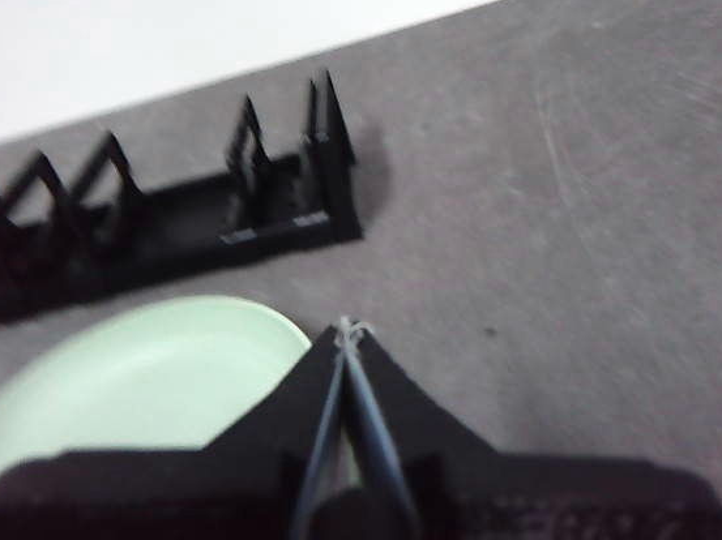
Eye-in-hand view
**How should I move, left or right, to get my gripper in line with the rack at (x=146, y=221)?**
left

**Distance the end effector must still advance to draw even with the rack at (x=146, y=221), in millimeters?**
342

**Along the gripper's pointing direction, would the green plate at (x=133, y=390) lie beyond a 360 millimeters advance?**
No.

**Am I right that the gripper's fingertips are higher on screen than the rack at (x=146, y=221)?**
No.

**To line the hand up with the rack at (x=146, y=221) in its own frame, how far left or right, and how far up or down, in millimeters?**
left: 165, down: 97

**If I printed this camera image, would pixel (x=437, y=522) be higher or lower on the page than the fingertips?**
Lower.

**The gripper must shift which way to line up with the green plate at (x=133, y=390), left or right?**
left

